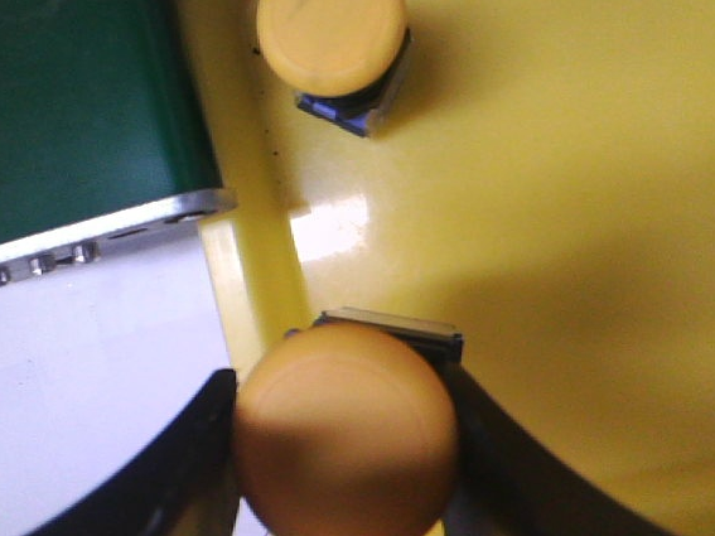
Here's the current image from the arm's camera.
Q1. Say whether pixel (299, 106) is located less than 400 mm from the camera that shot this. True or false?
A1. true

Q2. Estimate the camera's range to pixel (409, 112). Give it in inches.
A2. 9 in

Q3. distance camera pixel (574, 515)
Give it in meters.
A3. 0.07 m

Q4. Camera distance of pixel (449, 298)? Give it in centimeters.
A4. 23 cm

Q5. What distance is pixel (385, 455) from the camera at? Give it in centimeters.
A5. 9 cm

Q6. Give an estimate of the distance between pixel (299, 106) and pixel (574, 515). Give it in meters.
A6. 0.17 m

